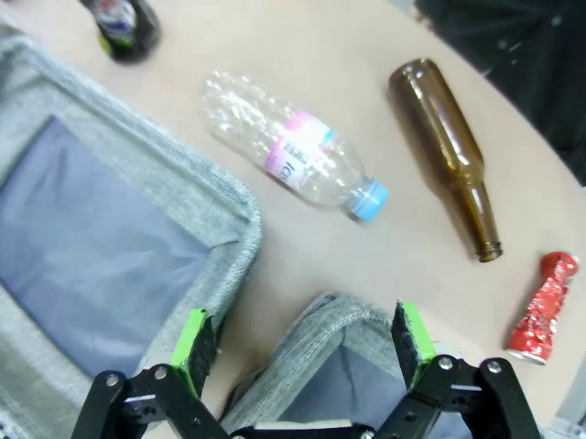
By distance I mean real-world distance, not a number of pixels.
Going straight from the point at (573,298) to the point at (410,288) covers 0.25 m.
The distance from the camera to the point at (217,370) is 0.25 m.
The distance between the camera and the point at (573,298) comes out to 0.31 m.
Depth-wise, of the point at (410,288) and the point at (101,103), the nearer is the point at (101,103).
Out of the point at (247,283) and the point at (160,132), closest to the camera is the point at (160,132).
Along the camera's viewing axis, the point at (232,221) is 0.25 m out.
